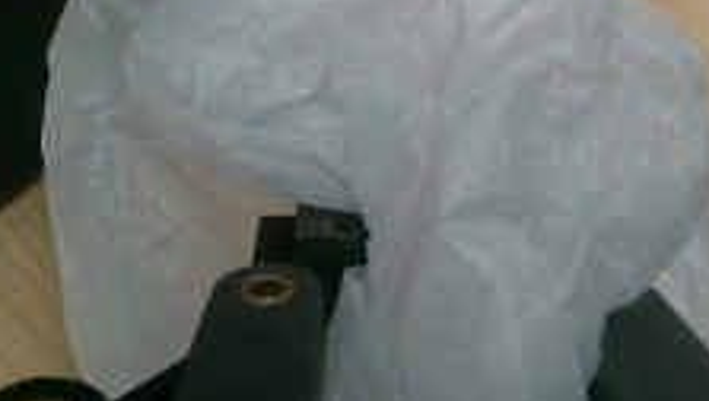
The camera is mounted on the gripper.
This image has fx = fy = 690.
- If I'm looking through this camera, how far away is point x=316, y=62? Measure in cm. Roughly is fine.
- approximately 11cm
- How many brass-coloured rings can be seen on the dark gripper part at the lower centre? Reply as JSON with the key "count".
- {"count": 1}
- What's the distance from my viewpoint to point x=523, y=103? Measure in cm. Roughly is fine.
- approximately 9cm
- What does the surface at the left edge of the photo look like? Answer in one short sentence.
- It looks like light brown wood with a visible grain.
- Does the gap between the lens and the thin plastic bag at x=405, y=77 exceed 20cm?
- no
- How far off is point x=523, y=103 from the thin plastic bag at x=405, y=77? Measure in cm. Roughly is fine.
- approximately 2cm
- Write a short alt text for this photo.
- Black gripper against crumpled translucent plastic
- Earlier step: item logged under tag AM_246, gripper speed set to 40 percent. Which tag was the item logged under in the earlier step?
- AM_246
